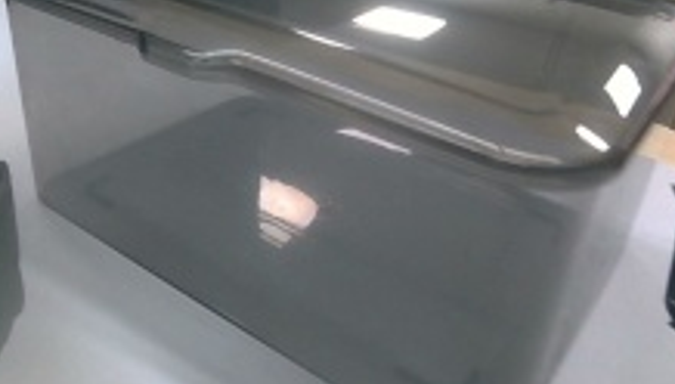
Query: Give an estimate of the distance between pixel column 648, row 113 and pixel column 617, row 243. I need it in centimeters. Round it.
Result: 10 cm.
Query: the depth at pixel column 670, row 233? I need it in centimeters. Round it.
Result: 32 cm.
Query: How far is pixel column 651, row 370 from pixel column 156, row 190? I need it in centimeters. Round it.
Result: 18 cm.
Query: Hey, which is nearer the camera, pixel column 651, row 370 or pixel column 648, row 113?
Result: Pixel column 648, row 113.
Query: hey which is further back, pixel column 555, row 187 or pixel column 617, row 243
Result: Pixel column 617, row 243.
